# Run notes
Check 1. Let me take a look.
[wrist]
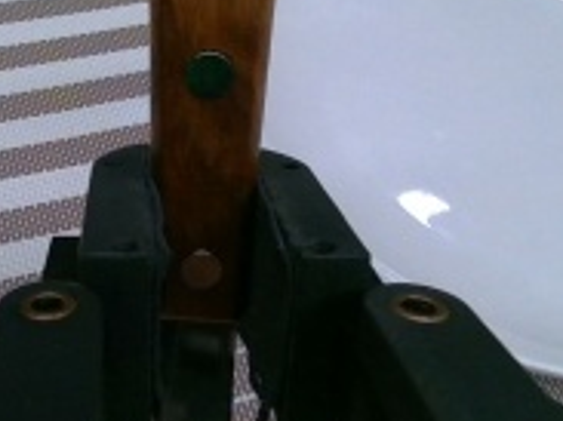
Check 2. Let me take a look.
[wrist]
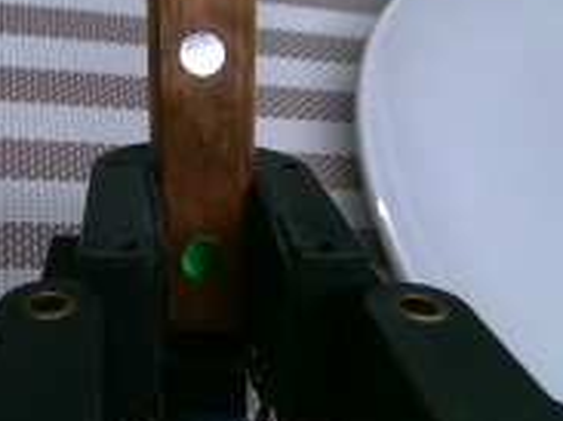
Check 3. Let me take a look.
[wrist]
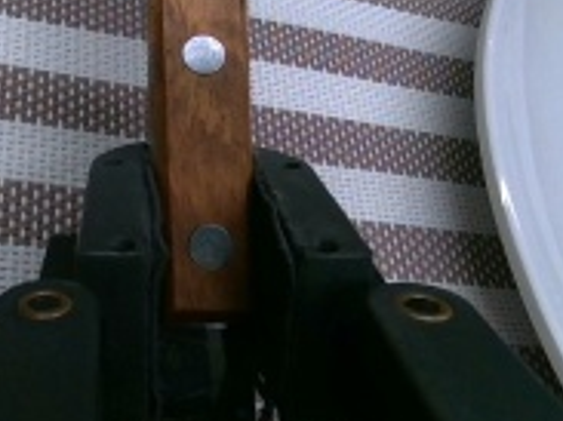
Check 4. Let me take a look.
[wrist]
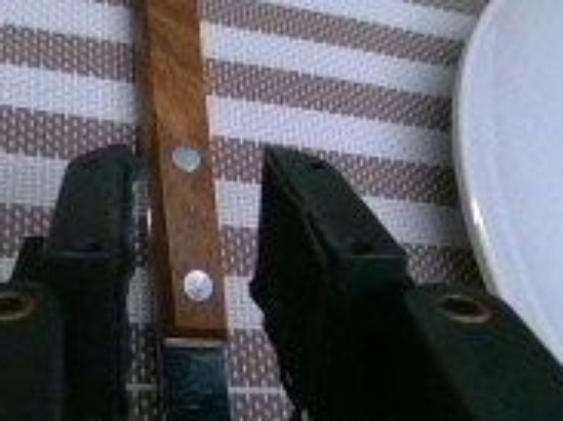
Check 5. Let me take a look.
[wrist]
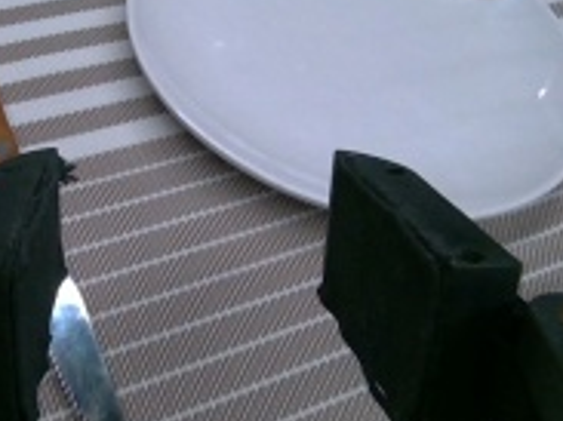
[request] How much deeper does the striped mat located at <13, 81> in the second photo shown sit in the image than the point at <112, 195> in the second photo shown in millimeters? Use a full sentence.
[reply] How much farther the striped mat located at <13, 81> in the second photo shown is than the point at <112, 195> in the second photo shown from the camera: 75 millimetres.
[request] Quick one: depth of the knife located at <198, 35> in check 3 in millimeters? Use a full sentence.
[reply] The distance from the camera to the knife located at <198, 35> in check 3 is 86 millimetres.
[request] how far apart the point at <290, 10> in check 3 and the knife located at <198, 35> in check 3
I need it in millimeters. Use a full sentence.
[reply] The straight-line distance between the point at <290, 10> in check 3 and the knife located at <198, 35> in check 3 is 69 millimetres.
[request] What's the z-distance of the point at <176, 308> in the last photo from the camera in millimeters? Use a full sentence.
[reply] From the lens, the point at <176, 308> in the last photo is about 220 millimetres away.
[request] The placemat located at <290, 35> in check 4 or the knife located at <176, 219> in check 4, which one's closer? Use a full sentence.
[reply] Of the two, the knife located at <176, 219> in check 4 and the placemat located at <290, 35> in check 4, the one nearest the camera is the knife.
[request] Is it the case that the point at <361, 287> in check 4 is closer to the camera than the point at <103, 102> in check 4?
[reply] yes
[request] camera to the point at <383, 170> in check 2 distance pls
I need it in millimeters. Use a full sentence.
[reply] The range from the camera to the point at <383, 170> in check 2 is 170 millimetres.
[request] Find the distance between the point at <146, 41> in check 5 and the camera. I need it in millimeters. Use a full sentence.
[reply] Looking through the camera, the point at <146, 41> in check 5 is about 262 millimetres away.
